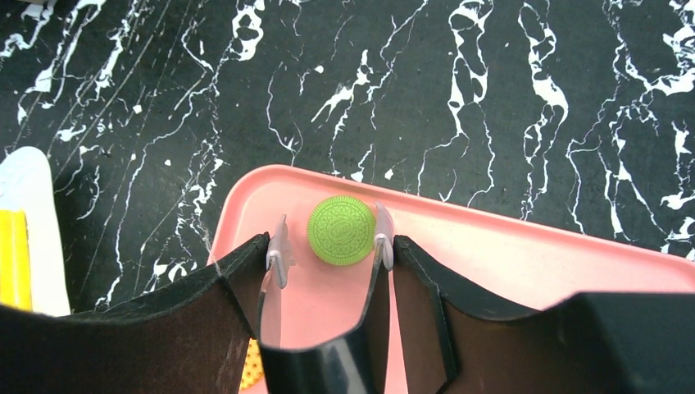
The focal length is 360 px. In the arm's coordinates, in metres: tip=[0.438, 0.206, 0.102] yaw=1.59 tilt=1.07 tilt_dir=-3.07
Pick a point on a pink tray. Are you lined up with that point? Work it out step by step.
Pink tray: pixel (508, 263)
Spot straight below the gripper: (346, 251)
Offset right in the picture ≈ 0.101 m
Offset up in the picture ≈ -0.009 m
Picture right, in the arm's axes = (cos(yaw), sin(yaw)) = (cos(1.59), sin(1.59)) = (-0.019, 1.000)
Picture up, in the arm's axes = (-sin(yaw), cos(yaw)) = (-1.000, -0.019)
Move = offset right · picture right + offset up · picture up = 0.101 · (-0.019, 1.000) + (-0.009) · (-1.000, -0.019) = (0.007, 0.101) m
Goal = tip + move = (0.438, 0.206) + (0.007, 0.101) = (0.445, 0.307) m
Length of the move = √(0.007² + 0.101²) = 0.101 m
Lined up (within 0.02 m)? 0.101 ≥ 0.02, so no
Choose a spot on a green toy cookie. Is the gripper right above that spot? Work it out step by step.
Green toy cookie: pixel (341, 230)
Spot straight below the gripper: (346, 251)
Offset right in the picture ≈ -0.003 m
Offset up in the picture ≈ 0.013 m
Picture right, in the arm's axes = (cos(yaw), sin(yaw)) = (cos(1.59), sin(1.59)) = (-0.019, 1.000)
Picture up, in the arm's axes = (-sin(yaw), cos(yaw)) = (-1.000, -0.019)
Move = offset right · picture right + offset up · picture up = -0.003 · (-0.019, 1.000) + 0.013 · (-1.000, -0.019) = (-0.013, -0.003) m
Goal = tip + move = (0.438, 0.206) + (-0.013, -0.003) = (0.425, 0.203) m
Length of the move = √((-0.013)² + (-0.003)²) = 0.013 m
Lined up (within 0.02 m)? 0.013 < 0.02, so yes
